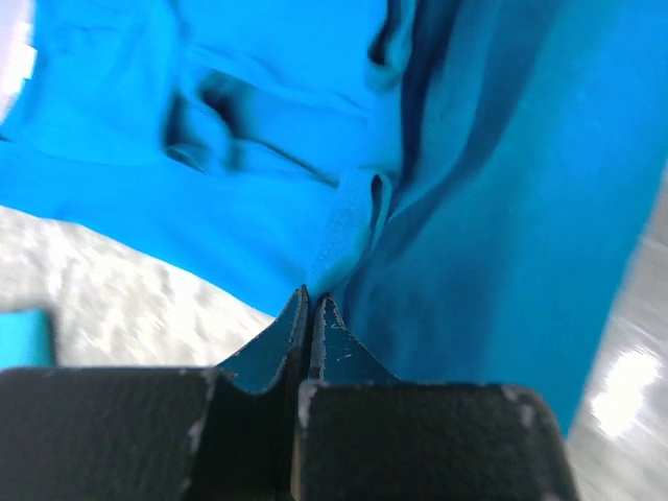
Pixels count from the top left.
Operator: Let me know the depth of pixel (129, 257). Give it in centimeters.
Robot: ~30.2 centimeters
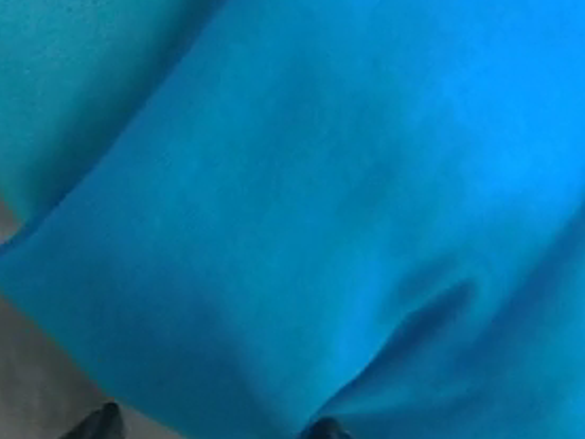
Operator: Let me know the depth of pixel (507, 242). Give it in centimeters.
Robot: ~15.9 centimeters
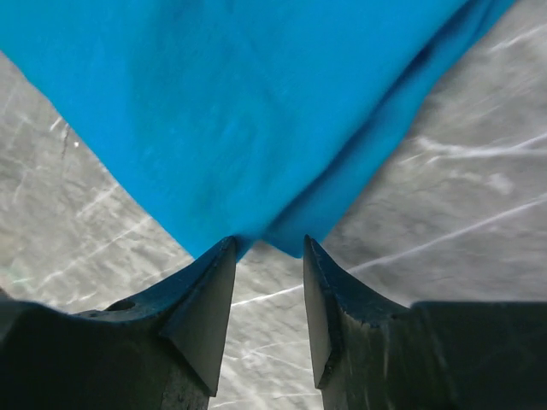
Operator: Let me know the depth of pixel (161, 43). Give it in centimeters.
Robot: ~14.0 centimeters
